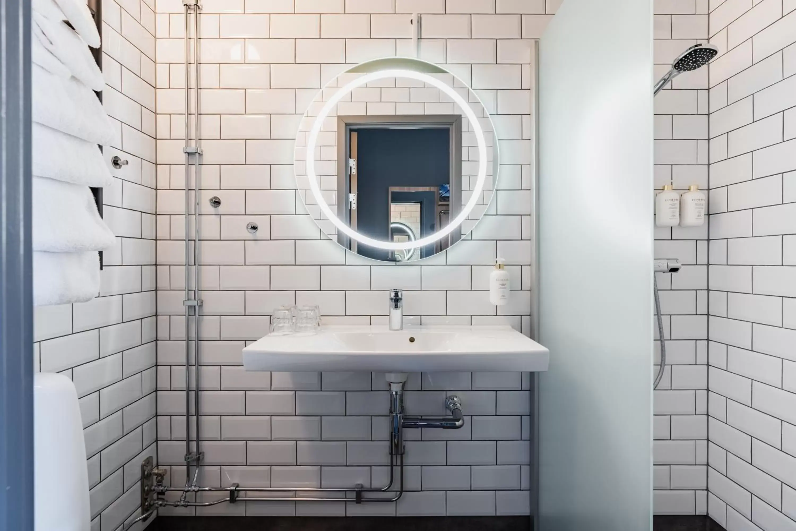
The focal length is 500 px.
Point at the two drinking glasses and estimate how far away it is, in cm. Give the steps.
Position in the image: (295, 320)
Opposite edges: (271, 322), (320, 317)
Size in pixels = sqrt((320 - 271)^2 + (322 - 317)^2) = 49 px
True size ≈ 14.7 cm
Depth = focal length * true size / size in pixels = 500 * 14.7 / 49 = 150.0 cm
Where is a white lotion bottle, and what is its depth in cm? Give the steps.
Position in the image: (499, 283)
Opposite edges: (498, 305), (500, 258)
Size in pixels = sqrt((500 - 498)^2 + (305 - 258)^2) = 47 px
True size ≈ 14.1 cm
Depth = focal length * true size / size in pixels = 500 * 14.1 / 47 = 150.0 cm
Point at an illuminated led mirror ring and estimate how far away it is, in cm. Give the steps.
Position in the image: (314, 178)
Opposite edges: (306, 160), (496, 147)
Size in pixels = sqrt((496 - 306)^2 + (160 - 147)^2) = 190 px
True size ≈ 59.2 cm
Depth = focal length * true size / size in pixels = 500 * 59.2 / 190 = 155.8 cm
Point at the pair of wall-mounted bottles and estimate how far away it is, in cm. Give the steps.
Position in the image: (680, 207)
Opposite edges: (655, 209), (704, 205)
Size in pixels = sqrt((704 - 655)^2 + (209 - 205)^2) = 49 px
True size ≈ 14.1 cm
Depth = focal length * true size / size in pixels = 500 * 14.1 / 49 = 143.9 cm
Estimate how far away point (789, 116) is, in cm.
129.1
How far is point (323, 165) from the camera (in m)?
1.563
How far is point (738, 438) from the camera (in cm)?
144.4
